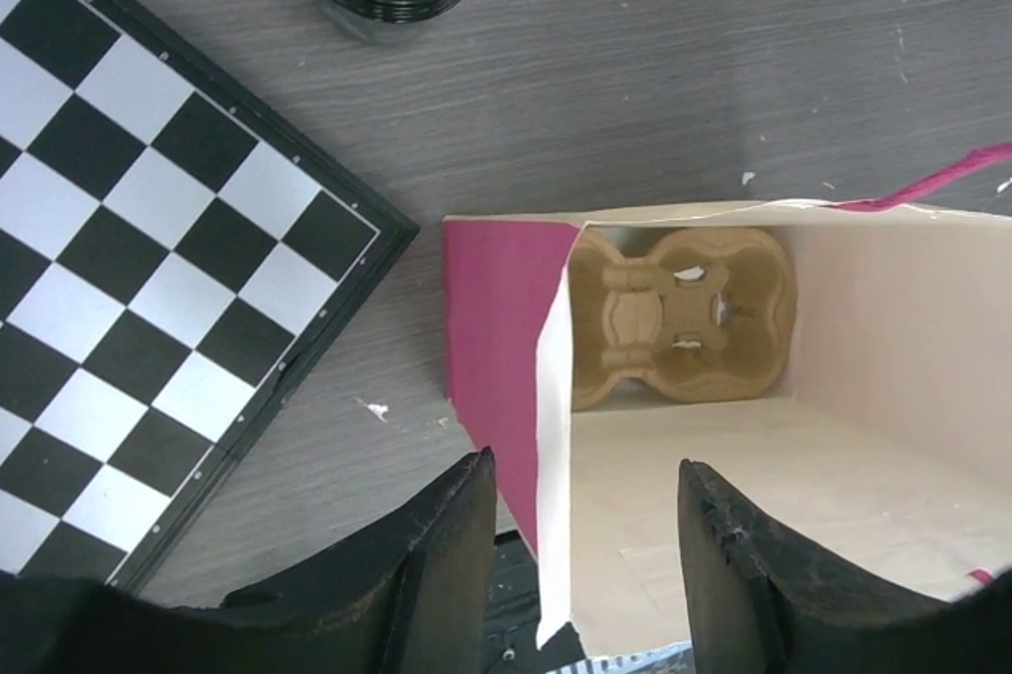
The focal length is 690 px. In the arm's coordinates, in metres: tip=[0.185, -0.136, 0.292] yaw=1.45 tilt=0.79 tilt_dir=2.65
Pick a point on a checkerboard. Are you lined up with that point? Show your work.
Checkerboard: pixel (156, 247)
Where the gripper would land, going straight down: (556, 448)
Error right in the picture ~ -0.134 m
Error up in the picture ~ 0.057 m
Picture right, in the arm's axes = (cos(yaw), sin(yaw)) = (cos(1.45), sin(1.45)) = (0.121, 0.993)
Picture up, in the arm's axes = (-sin(yaw), cos(yaw)) = (-0.993, 0.121)
Move = error right * picture right + error up * picture up = -0.134 * (0.121, 0.993) + 0.057 * (-0.993, 0.121) = (-0.073, -0.126) m
Target = tip + move = (0.185, -0.136) + (-0.073, -0.126) = (0.112, -0.262) m
Distance to move = sqrt((-0.073)**2 + (-0.126)**2) = 0.146 m
Lined up (within 0.02 m)? 0.146 >= 0.02, so no
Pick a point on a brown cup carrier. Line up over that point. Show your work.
Brown cup carrier: pixel (682, 311)
Where the gripper would land, going straight down: (556, 448)
Error right in the picture ~ 0.150 m
Error up in the picture ~ 0.022 m
Picture right, in the arm's axes = (cos(yaw), sin(yaw)) = (cos(1.45), sin(1.45)) = (0.121, 0.993)
Picture up, in the arm's axes = (-sin(yaw), cos(yaw)) = (-0.993, 0.121)
Move = error right * picture right + error up * picture up = 0.150 * (0.121, 0.993) + 0.022 * (-0.993, 0.121) = (-0.004, 0.152) m
Target = tip + move = (0.185, -0.136) + (-0.004, 0.152) = (0.181, 0.016) m
Distance to move = sqrt((-0.004)**2 + 0.152**2) = 0.152 m
Already lined up (within 0.02 m)? 0.152 >= 0.02, so no
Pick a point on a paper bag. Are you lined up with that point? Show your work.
Paper bag: pixel (960, 434)
Where the gripper would land, going straight down: (556, 448)
Error right in the picture ~ 0.212 m
Error up in the picture ~ -0.027 m (measured parallel to the ground, though from here the point appears above the landing spot)
Picture right, in the arm's axes = (cos(yaw), sin(yaw)) = (cos(1.45), sin(1.45)) = (0.121, 0.993)
Picture up, in the arm's axes = (-sin(yaw), cos(yaw)) = (-0.993, 0.121)
Move = error right * picture right + error up * picture up = 0.212 * (0.121, 0.993) + (-0.027) * (-0.993, 0.121) = (0.052, 0.207) m
Target = tip + move = (0.185, -0.136) + (0.052, 0.207) = (0.237, 0.071) m
Distance to move = sqrt(0.052**2 + 0.207**2) = 0.213 m
Lined up (within 0.02 m)? 0.213 >= 0.02, so no
